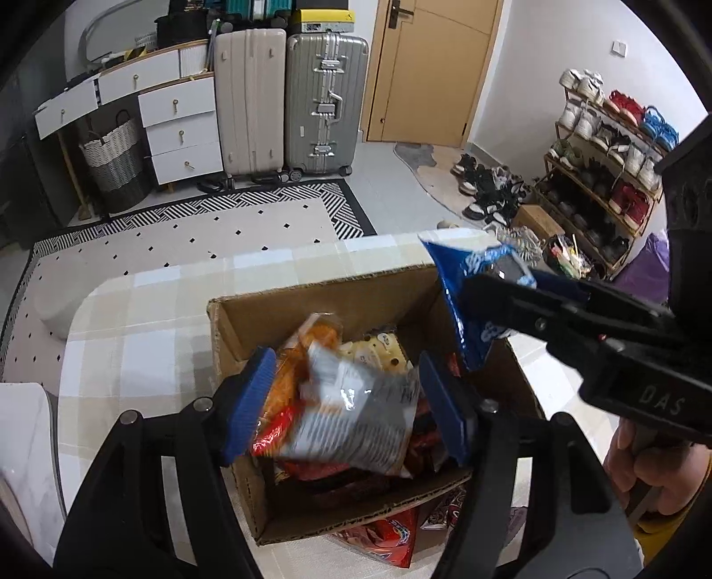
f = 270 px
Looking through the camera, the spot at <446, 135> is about 1.876 m away.
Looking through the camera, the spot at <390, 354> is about 0.251 m away.
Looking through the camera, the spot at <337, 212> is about 1.122 m away.
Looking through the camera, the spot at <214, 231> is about 0.962 m away.
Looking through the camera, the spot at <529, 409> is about 0.157 m away.
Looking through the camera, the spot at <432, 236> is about 0.399 m away.
